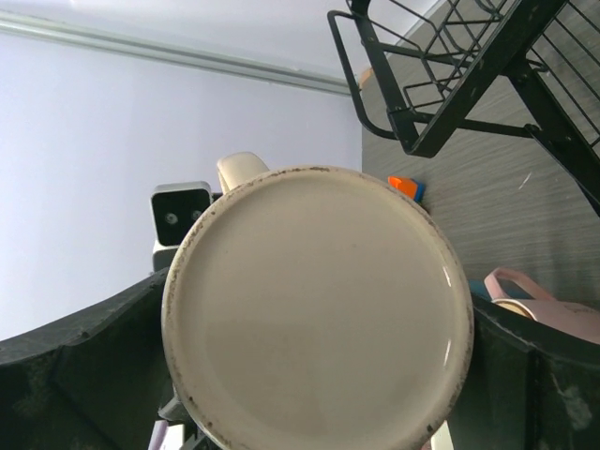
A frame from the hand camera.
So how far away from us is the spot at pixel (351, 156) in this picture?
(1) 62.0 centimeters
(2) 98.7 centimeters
2
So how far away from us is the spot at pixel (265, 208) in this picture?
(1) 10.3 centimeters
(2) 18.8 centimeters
1
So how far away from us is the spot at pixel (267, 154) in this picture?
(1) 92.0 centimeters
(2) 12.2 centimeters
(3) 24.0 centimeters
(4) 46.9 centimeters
1
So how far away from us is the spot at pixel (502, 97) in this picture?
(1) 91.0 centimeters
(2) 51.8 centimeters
2
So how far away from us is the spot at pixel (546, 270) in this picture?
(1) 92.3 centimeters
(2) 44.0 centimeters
2
